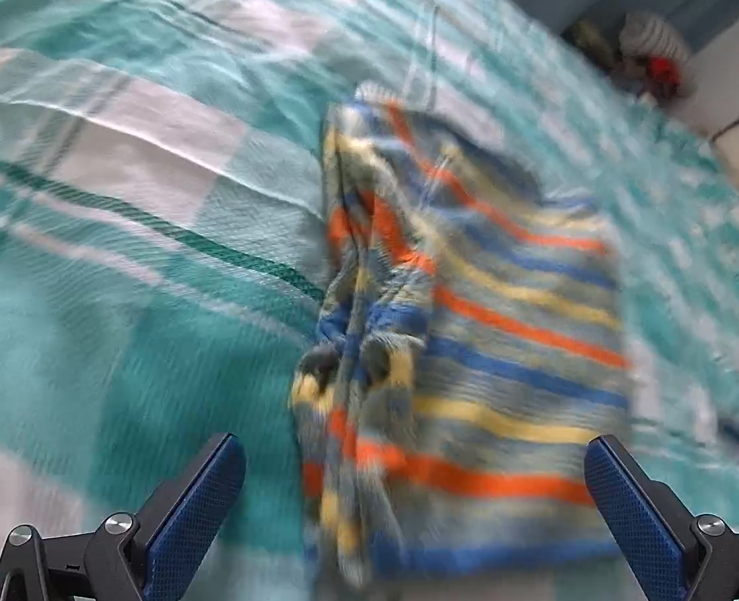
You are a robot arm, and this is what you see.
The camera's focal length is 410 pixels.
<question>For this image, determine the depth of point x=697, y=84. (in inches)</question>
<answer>around 57.4 inches</answer>
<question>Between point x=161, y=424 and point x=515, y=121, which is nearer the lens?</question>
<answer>point x=161, y=424</answer>
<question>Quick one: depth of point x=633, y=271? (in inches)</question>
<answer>around 13.8 inches</answer>
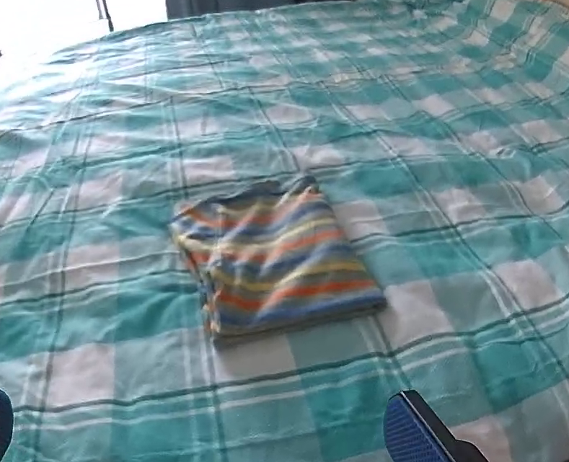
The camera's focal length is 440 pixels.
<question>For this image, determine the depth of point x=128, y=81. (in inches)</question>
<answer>around 41.4 inches</answer>
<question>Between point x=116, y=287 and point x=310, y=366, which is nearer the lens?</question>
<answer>point x=310, y=366</answer>
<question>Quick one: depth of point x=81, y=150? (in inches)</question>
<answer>around 30.2 inches</answer>
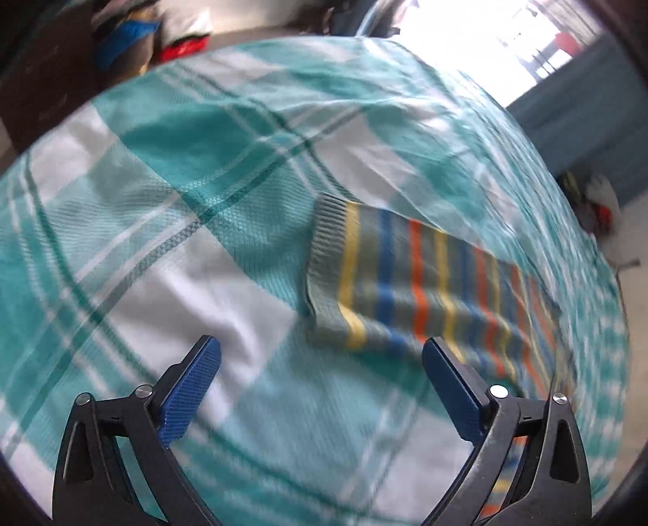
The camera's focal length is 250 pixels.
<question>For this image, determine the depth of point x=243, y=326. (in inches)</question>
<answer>around 4.0 inches</answer>
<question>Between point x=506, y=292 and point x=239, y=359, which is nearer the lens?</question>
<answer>point x=239, y=359</answer>
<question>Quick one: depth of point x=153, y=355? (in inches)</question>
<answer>around 3.2 inches</answer>
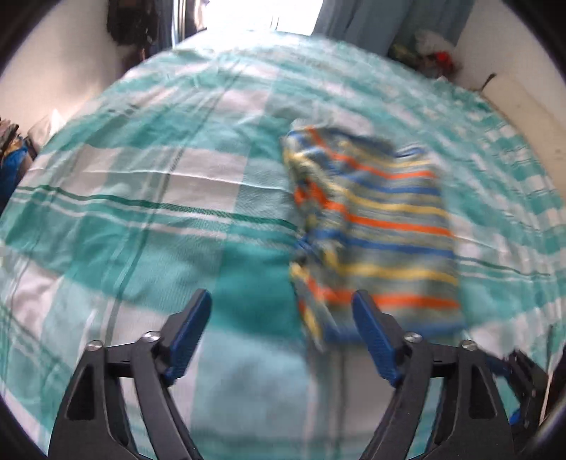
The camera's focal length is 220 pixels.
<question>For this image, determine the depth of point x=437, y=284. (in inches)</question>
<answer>around 6.0 inches</answer>
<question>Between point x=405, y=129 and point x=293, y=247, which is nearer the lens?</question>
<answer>point x=293, y=247</answer>
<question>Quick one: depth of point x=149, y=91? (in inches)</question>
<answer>around 11.0 inches</answer>
